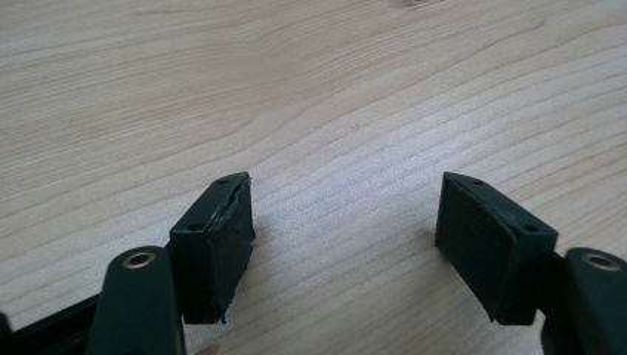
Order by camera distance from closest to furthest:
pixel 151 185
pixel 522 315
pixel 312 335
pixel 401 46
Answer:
pixel 522 315
pixel 312 335
pixel 151 185
pixel 401 46

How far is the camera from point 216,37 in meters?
0.159

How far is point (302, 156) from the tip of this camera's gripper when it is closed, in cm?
2.3

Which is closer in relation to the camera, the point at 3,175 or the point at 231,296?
the point at 231,296

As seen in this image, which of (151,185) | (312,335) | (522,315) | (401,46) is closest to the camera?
(522,315)

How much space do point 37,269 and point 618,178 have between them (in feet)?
0.669

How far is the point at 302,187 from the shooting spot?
0.383ft

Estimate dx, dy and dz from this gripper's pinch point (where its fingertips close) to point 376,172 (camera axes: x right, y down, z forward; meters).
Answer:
(0.014, -0.009, 0.006)

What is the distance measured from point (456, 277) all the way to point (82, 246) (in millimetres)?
123

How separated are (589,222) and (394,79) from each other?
0.090 metres

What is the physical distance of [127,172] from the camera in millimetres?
120

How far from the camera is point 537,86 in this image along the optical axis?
0.462ft

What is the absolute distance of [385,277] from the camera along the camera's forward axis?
101 mm

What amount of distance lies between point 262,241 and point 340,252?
0.026 metres

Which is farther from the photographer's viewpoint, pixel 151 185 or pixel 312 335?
pixel 151 185

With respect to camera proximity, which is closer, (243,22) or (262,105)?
(262,105)

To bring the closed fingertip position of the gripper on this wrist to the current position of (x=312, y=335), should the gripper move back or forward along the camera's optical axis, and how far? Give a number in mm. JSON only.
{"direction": "back", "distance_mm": 21}

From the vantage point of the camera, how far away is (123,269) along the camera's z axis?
0.204 feet

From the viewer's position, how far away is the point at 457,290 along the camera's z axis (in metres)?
0.099

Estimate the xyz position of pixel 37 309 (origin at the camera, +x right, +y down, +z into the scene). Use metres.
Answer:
(-0.083, 0.040, 0.096)

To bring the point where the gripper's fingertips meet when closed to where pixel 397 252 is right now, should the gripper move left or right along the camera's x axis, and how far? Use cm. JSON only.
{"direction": "right", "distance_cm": 1.8}

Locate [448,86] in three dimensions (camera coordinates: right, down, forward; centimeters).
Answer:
(6.0, -4.0, 14.1)

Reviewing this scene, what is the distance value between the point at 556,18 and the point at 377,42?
96mm

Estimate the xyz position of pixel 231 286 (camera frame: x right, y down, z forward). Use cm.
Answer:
(-2.0, 2.6, 7.6)

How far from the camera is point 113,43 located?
158 mm

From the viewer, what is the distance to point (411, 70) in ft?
0.480

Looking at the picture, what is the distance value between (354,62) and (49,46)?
149 millimetres
